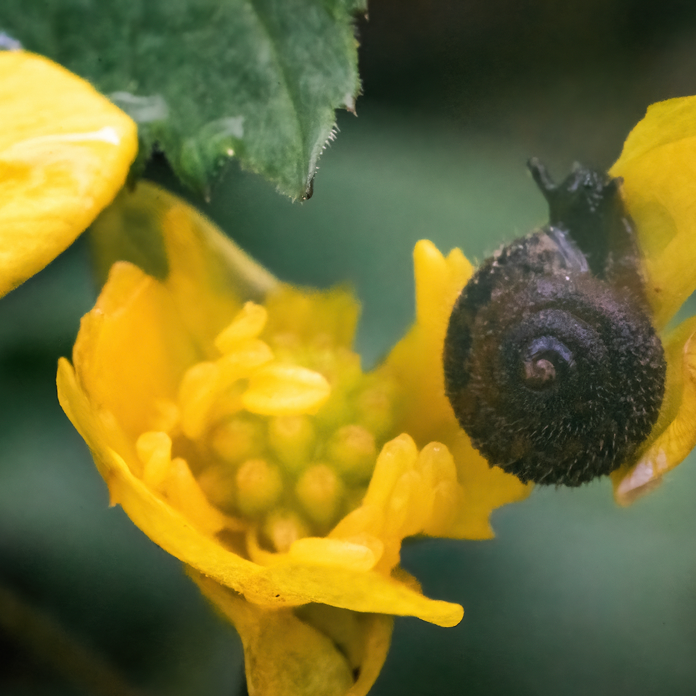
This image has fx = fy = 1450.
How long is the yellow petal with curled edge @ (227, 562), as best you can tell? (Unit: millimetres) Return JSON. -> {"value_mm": 12}
